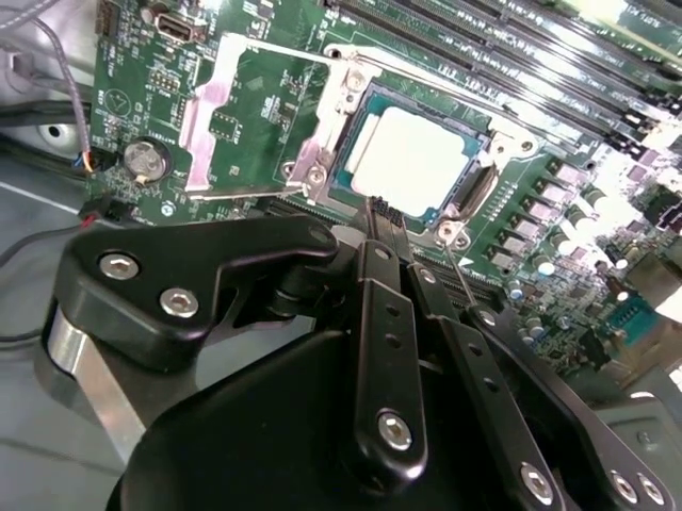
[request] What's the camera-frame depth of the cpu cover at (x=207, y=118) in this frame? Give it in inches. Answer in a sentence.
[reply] In camera coordinates, the cpu cover at (x=207, y=118) has a depth of 5.6 in.
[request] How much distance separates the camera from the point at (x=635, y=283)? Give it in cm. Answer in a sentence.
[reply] Relative to the camera, the point at (x=635, y=283) sits at a depth of 21.5 cm.
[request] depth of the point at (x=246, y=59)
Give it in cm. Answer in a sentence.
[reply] The point at (x=246, y=59) appears at a camera distance of 17.8 cm.
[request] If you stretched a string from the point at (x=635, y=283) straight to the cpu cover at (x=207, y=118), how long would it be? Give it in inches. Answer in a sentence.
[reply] The point at (x=635, y=283) and the cpu cover at (x=207, y=118) are 8.6 in apart.
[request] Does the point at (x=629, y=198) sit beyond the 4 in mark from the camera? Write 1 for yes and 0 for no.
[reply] 1
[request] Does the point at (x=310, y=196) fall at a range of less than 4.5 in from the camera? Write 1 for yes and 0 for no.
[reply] 0
